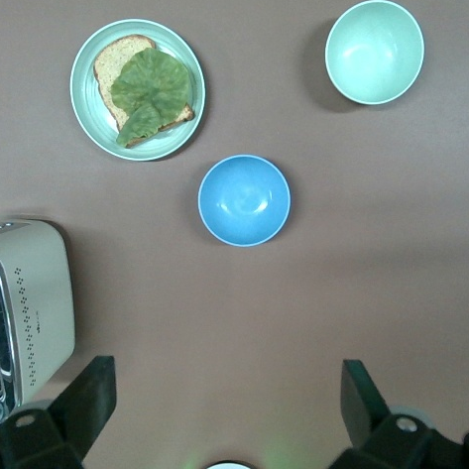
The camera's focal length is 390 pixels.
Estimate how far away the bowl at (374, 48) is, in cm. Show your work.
Real span ≈ 13.5 cm
Opposite edges: (325, 52), (423, 52)
Span in the image = 423 - 325 = 98 px
Distance = focal length · real span / span in the image = 390 · 13.5 / 98 = 53.7 cm
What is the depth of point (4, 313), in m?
0.472
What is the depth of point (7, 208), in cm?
62.2
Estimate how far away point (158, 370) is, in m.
0.676
